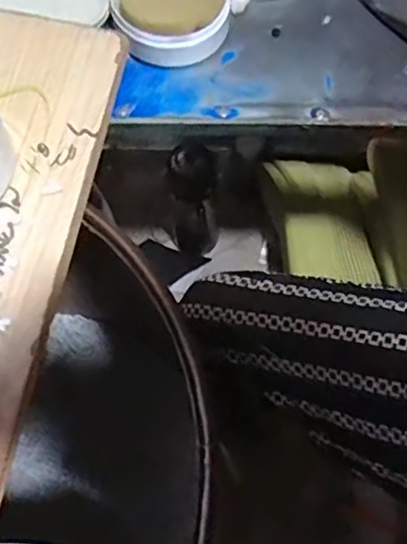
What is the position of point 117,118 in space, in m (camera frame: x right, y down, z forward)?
(-0.073, -0.132, 0.545)

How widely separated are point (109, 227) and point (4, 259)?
79 millimetres

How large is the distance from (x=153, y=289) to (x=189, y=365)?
64mm

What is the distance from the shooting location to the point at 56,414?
2.840ft

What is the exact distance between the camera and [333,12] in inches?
23.27

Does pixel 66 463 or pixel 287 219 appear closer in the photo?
pixel 66 463

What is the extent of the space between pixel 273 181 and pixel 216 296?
500 millimetres

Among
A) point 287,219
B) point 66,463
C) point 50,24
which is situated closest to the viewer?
point 50,24

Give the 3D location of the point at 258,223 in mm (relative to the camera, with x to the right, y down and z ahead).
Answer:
(108, -91, 1183)

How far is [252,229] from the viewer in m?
1.192

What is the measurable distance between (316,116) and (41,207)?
24.6 cm

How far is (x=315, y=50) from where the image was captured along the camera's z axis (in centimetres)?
58.0

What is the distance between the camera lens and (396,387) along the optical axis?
1.512ft

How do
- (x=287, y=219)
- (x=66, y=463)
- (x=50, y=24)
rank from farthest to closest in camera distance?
(x=287, y=219) > (x=66, y=463) > (x=50, y=24)

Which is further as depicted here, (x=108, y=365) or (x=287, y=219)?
(x=287, y=219)

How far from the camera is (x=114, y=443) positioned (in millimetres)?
852

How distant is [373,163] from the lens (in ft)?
3.272

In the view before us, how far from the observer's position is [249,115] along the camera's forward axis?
544mm

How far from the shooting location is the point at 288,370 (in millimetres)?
517

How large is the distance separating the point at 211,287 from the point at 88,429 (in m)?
0.382

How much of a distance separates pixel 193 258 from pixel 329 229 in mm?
254

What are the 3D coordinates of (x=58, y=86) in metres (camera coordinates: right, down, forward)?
(-0.112, -0.144, 0.500)
